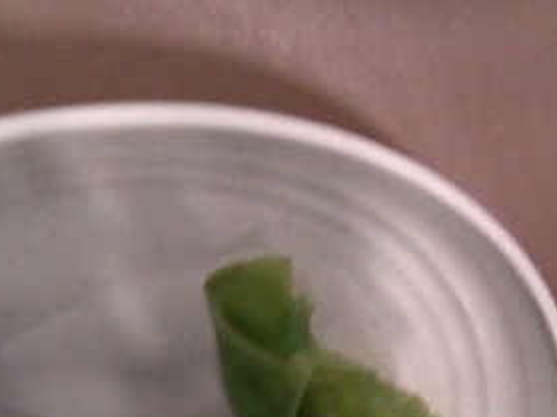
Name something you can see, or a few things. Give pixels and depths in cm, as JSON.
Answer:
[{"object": "beige plate", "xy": [526, 342], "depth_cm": 16.7}]

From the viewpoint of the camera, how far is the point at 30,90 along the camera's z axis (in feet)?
0.445

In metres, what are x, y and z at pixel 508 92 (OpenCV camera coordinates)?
(0.049, -0.025, 0.163)

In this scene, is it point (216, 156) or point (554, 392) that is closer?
point (216, 156)

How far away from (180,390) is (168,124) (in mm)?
67

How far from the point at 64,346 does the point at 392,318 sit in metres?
0.069

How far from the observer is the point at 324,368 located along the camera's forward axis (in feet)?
0.526

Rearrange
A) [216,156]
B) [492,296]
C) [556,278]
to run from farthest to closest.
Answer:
[556,278]
[492,296]
[216,156]

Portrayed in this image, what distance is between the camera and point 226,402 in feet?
0.552

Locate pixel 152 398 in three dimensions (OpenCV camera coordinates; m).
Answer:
(-0.025, 0.039, 0.163)

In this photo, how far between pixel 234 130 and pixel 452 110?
5.8 cm

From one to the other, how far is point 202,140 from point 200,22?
0.022m

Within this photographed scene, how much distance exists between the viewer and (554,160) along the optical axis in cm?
17.3

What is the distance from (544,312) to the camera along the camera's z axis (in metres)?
0.154

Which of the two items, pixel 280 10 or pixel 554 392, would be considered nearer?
pixel 280 10

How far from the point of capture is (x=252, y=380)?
154 millimetres

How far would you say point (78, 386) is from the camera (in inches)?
6.18

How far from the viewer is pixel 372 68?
0.496 feet
